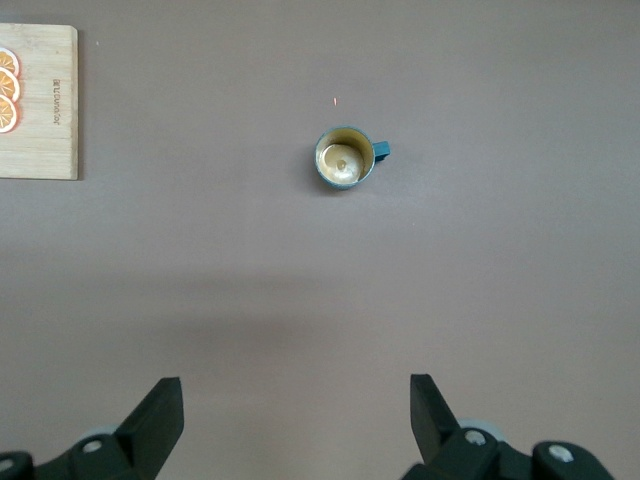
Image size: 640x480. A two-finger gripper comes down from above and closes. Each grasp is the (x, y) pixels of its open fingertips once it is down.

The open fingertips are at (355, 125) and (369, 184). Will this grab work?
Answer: Yes

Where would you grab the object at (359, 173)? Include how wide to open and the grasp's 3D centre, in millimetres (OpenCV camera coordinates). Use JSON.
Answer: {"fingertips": [[359, 127], [361, 187]], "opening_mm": 88, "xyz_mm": [56, -124, 572]}

